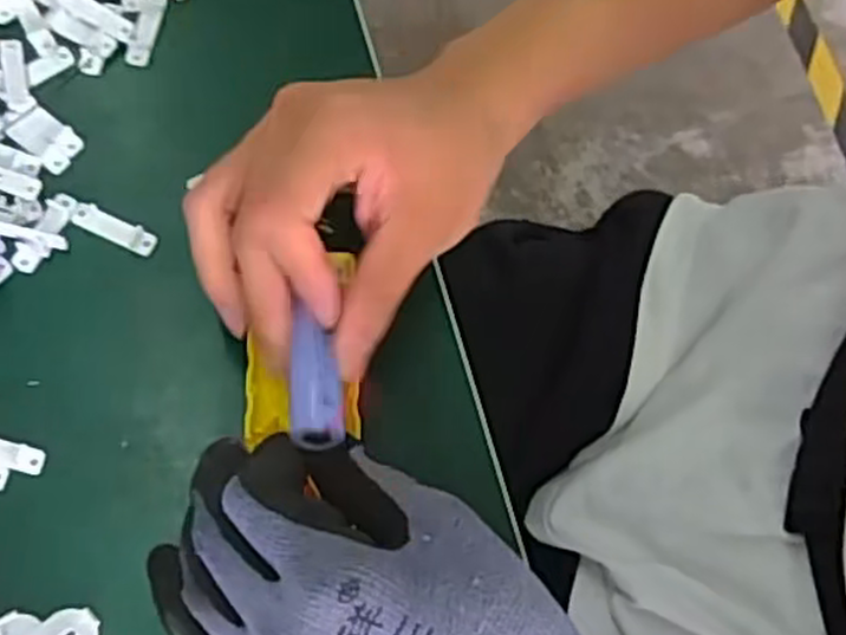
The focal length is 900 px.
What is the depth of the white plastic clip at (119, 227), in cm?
37.3
